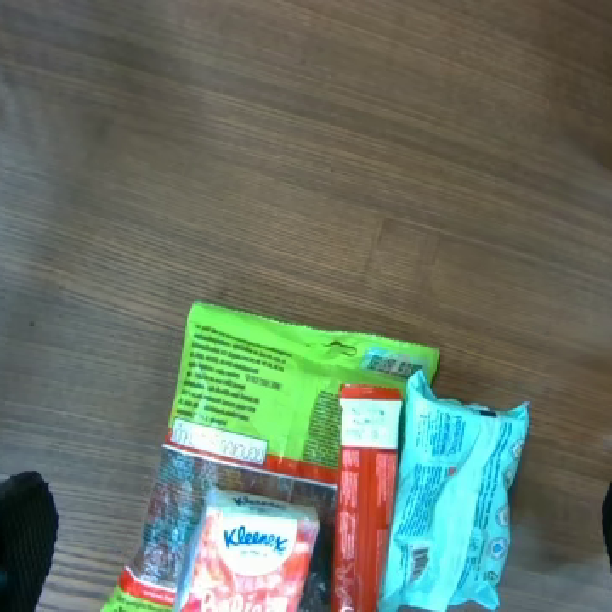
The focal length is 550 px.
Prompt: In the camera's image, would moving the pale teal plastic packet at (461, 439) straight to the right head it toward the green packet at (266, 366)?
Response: No.

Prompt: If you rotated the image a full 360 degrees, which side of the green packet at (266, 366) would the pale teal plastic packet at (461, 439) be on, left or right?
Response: Right.

